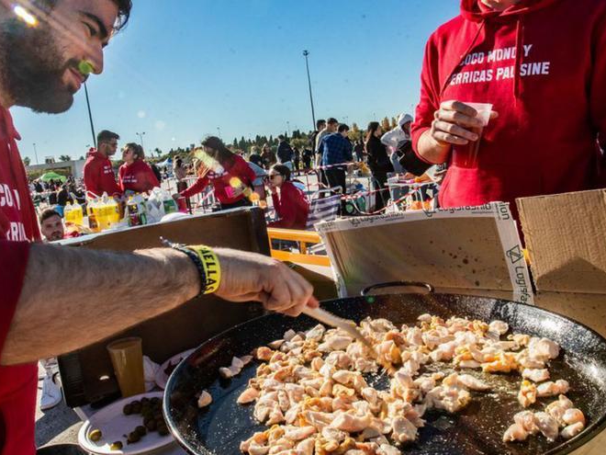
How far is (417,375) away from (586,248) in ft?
2.22

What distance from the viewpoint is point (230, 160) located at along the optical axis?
7.32 meters

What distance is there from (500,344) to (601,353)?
0.30 meters

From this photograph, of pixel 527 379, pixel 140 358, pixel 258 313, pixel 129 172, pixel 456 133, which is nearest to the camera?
pixel 527 379

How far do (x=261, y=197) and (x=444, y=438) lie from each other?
28.7 ft

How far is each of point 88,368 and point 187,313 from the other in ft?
1.77

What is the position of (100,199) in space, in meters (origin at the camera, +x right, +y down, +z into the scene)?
(-2.16, -0.29, 4.82)

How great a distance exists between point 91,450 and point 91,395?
1.44 feet

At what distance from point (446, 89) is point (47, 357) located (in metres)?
1.84

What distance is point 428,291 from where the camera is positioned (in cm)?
201

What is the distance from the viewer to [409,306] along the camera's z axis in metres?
2.02

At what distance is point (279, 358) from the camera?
177 centimetres

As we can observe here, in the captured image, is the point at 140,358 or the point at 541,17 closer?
the point at 541,17

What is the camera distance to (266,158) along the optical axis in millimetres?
21226

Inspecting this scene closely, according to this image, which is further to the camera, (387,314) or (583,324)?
(387,314)

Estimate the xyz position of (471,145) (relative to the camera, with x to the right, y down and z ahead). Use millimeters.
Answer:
(673, -327, 1883)

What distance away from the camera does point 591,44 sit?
1715 mm

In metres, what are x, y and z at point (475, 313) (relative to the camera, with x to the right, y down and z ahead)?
(0.69, 0.35, 1.89)

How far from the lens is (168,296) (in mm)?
979

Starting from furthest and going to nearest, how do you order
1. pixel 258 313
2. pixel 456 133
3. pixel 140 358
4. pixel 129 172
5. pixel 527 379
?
pixel 129 172 > pixel 258 313 > pixel 140 358 > pixel 456 133 > pixel 527 379

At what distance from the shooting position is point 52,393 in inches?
107

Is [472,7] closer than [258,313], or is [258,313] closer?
[472,7]

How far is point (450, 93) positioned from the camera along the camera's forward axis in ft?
6.62
